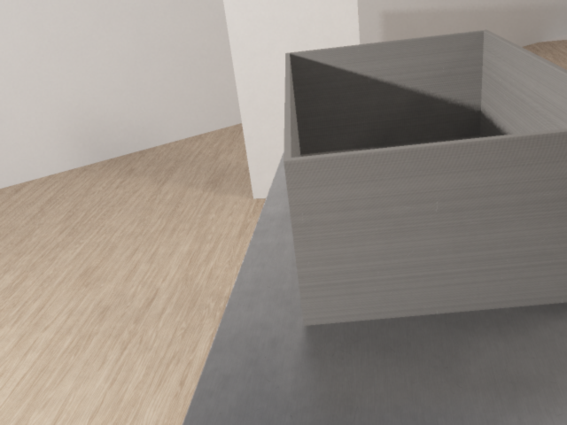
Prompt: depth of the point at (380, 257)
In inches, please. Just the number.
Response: 26

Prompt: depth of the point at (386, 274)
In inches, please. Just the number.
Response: 27

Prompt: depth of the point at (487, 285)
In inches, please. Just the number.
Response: 27

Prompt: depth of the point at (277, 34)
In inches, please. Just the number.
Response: 93

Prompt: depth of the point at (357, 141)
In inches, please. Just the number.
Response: 48

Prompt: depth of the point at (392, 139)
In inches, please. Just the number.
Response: 48

